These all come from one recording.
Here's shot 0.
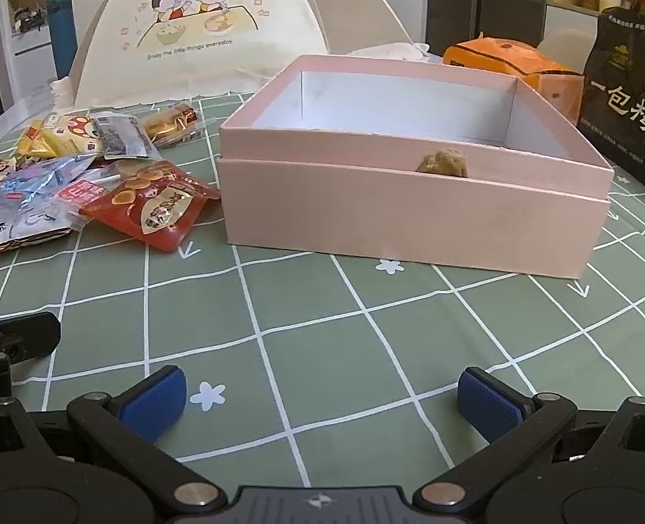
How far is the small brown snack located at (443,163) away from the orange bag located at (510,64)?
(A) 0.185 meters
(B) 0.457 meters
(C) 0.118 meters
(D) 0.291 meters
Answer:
D
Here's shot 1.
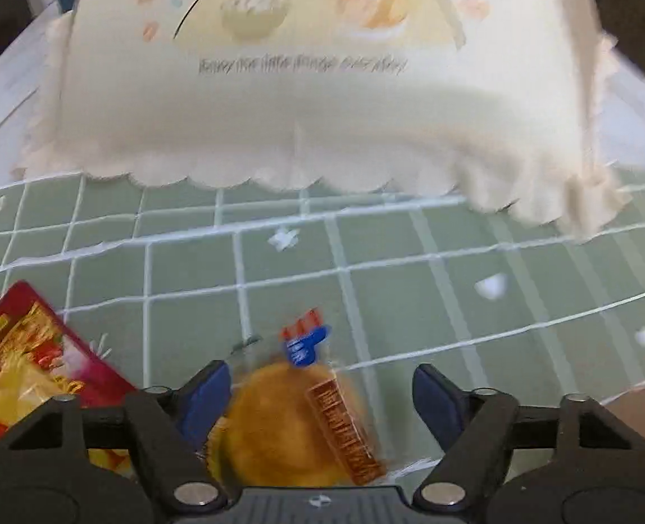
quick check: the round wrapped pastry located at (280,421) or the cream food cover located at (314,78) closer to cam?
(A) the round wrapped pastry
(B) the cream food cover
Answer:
A
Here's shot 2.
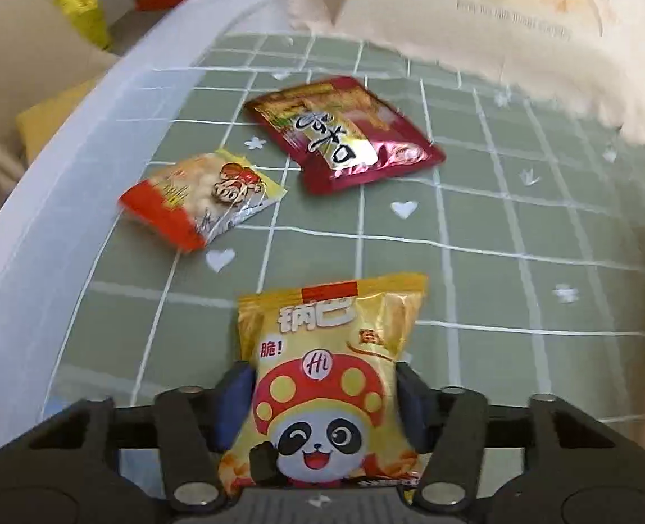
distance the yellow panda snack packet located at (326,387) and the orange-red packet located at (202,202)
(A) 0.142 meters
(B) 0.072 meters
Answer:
A
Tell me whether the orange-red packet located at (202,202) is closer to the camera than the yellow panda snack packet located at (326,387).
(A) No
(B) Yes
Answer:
A
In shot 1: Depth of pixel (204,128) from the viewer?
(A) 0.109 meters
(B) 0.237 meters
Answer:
B
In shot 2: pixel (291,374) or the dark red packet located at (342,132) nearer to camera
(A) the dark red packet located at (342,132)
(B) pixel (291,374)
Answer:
B
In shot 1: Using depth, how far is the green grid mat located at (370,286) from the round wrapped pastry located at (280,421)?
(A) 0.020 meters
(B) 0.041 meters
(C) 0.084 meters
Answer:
C
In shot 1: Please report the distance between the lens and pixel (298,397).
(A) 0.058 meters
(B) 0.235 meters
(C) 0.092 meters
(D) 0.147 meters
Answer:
D
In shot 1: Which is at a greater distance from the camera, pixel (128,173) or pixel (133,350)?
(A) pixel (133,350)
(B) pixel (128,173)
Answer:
B
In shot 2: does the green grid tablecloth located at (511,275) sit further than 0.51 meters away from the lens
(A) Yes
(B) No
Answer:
B
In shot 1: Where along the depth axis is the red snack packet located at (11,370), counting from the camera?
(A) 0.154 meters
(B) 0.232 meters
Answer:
A
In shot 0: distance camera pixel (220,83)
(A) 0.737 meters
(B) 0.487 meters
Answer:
B
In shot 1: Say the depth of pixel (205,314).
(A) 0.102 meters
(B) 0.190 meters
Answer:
B
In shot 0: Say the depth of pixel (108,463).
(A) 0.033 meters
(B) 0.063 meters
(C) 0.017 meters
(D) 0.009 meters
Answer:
B
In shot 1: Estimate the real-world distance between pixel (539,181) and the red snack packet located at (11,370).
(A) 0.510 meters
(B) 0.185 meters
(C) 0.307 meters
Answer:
C
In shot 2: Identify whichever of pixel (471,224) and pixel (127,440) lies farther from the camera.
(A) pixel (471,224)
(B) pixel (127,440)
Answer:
A
